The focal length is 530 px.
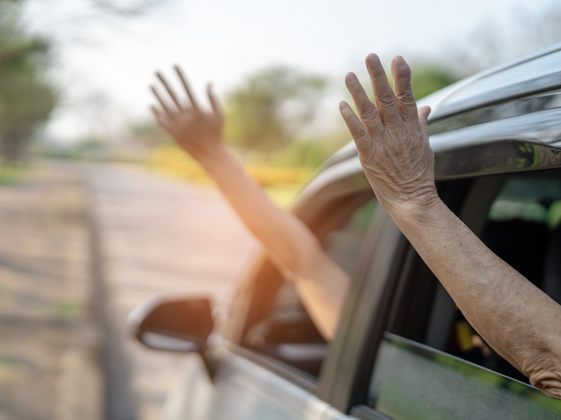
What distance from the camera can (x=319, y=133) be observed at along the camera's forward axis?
44658 mm

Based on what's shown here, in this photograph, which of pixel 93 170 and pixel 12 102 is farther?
pixel 93 170

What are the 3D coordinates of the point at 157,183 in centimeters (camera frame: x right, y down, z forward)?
(-949, -202, 4075)

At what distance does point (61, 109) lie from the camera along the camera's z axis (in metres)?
59.8

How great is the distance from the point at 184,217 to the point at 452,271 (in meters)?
19.4

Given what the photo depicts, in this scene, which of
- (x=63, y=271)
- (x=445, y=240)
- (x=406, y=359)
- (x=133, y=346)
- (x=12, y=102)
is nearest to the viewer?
(x=445, y=240)

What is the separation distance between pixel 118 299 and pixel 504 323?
7228 millimetres

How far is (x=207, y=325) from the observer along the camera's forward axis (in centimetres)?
205

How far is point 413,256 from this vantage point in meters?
1.26

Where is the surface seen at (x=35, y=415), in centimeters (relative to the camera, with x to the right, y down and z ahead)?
(-181, 152, 389)

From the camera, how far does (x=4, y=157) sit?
5136cm

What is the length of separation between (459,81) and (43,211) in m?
18.3

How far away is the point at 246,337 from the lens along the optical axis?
2.06m

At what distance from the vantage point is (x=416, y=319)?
1.27m

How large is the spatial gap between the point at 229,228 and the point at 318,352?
15256 mm

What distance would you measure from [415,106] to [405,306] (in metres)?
0.58

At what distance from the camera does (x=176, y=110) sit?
5.84 ft

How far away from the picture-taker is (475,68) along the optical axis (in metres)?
11.8

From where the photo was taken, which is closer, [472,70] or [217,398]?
[217,398]

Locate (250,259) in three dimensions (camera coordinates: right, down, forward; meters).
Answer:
(-0.13, 0.21, 2.21)

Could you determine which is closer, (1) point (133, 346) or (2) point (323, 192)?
(2) point (323, 192)

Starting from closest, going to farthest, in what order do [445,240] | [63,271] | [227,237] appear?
[445,240], [63,271], [227,237]

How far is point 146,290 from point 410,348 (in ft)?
24.4
